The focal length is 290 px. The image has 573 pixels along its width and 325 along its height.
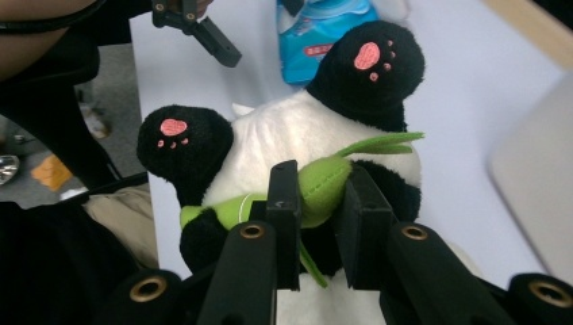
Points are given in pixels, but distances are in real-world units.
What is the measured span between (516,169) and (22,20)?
46.5 centimetres

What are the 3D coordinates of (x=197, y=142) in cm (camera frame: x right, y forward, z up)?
(-3.7, 12.3, 0.8)

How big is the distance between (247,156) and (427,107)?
0.940 ft

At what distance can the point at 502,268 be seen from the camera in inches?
9.86

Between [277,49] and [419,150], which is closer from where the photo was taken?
[419,150]

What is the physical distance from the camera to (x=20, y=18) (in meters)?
0.27

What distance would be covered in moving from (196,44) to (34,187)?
1103mm

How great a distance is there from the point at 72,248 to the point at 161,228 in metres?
0.14

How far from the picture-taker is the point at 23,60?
320 millimetres

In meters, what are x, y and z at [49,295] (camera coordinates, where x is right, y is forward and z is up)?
(-0.234, 0.288, -0.132)

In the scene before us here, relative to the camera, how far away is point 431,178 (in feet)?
0.97

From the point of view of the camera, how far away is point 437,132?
1.058 feet

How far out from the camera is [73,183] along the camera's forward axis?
1.11 meters

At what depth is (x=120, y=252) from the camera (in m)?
0.36

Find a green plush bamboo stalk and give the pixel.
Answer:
(223, 207)

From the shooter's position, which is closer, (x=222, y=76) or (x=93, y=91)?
(x=222, y=76)

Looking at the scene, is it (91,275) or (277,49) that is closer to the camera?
(91,275)

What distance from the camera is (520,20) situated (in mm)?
403
